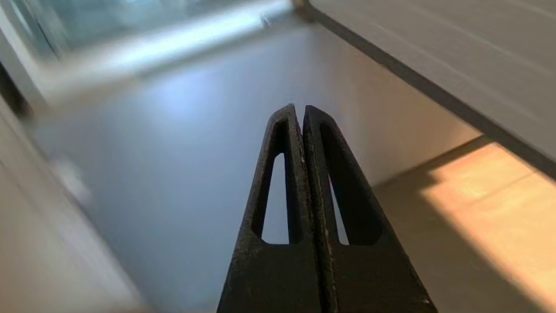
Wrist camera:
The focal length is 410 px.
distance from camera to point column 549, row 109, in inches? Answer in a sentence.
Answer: Looking through the camera, point column 549, row 109 is about 16.5 inches away.
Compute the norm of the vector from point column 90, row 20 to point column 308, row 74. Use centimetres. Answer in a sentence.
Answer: From point column 90, row 20 to point column 308, row 74 it is 43.9 centimetres.
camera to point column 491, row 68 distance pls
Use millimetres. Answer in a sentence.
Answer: The distance from the camera to point column 491, row 68 is 457 millimetres.
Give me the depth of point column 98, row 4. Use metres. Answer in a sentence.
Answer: The camera is separated from point column 98, row 4 by 0.716 metres.
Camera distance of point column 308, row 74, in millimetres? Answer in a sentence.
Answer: From the viewpoint of this photo, point column 308, row 74 is 880 millimetres away.
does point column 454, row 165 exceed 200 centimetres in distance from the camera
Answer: No.
